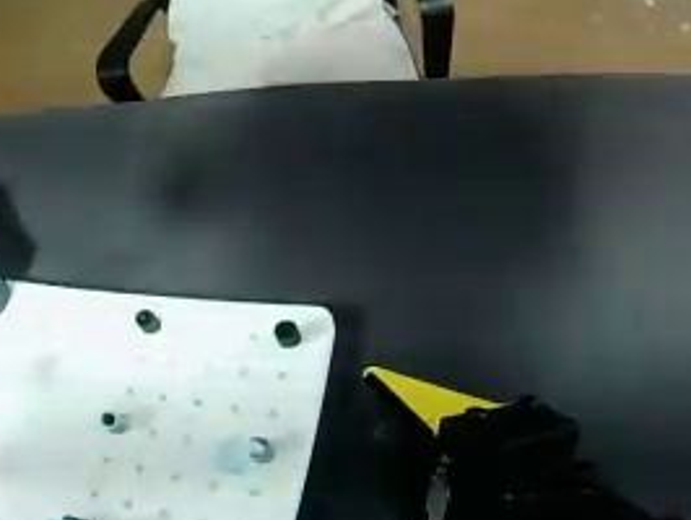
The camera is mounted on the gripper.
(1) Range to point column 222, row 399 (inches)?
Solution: about 10.5 inches
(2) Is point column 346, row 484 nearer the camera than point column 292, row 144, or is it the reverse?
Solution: point column 346, row 484
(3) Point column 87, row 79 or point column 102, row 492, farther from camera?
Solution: point column 87, row 79
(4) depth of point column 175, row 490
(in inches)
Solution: about 9.5 inches
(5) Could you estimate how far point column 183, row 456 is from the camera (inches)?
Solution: about 9.9 inches
